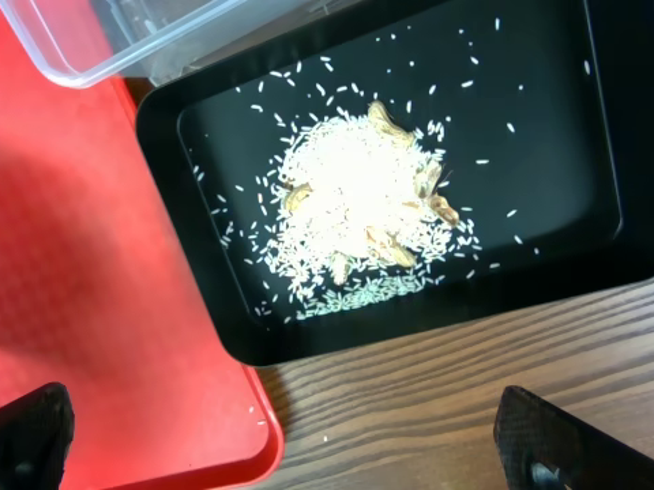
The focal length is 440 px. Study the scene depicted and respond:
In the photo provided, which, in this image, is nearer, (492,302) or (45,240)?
(492,302)

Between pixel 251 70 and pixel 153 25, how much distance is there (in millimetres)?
70

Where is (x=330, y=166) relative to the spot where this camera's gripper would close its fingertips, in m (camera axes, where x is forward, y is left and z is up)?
(0.186, -0.011, 0.084)

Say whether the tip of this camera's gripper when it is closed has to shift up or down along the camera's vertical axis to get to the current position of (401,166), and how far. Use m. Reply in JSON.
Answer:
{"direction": "up", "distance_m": 0.083}

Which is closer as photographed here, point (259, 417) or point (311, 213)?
point (311, 213)

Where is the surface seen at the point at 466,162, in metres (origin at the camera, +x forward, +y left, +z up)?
(0.278, -0.084, 0.050)

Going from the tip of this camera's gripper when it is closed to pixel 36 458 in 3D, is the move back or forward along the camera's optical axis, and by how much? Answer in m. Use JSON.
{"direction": "back", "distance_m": 0.018}

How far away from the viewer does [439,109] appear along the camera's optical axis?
27.0cm

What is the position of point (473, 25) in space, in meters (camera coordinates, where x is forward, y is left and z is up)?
(0.256, -0.082, 0.124)

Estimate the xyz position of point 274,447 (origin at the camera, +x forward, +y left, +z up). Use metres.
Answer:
(0.345, 0.042, -0.159)

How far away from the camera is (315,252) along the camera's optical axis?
11.89 inches

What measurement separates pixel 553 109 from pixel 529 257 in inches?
3.55

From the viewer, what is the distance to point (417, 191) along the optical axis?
28.2 cm

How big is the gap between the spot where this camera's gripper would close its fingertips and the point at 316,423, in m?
0.272

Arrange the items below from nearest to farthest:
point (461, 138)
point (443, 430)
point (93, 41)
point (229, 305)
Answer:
point (93, 41) → point (461, 138) → point (229, 305) → point (443, 430)

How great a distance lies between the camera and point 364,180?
0.280m

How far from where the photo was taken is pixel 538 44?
25.7 cm

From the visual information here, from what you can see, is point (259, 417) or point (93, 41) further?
point (259, 417)

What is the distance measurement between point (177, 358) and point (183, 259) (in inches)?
3.29

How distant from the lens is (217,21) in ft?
0.611

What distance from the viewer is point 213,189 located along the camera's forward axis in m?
0.296

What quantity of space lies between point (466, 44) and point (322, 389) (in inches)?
9.89

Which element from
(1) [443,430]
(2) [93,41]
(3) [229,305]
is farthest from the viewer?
(1) [443,430]

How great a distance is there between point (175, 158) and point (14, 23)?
117 mm

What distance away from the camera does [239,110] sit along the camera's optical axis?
10.99 inches

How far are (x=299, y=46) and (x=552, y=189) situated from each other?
17.4 centimetres

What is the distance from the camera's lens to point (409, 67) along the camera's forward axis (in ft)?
0.867
